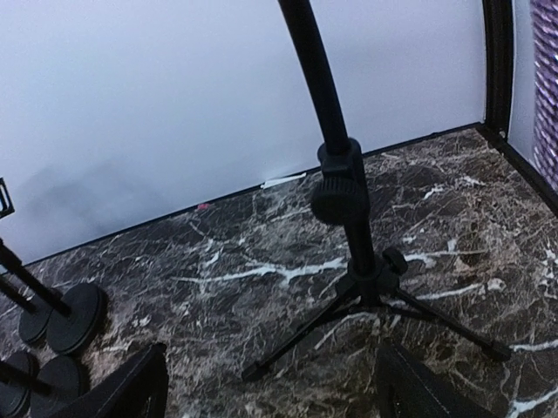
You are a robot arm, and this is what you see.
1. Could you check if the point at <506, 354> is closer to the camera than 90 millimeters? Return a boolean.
false
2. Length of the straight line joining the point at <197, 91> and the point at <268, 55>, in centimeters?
9.6
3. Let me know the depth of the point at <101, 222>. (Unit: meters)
0.469
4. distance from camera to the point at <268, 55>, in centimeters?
30.9
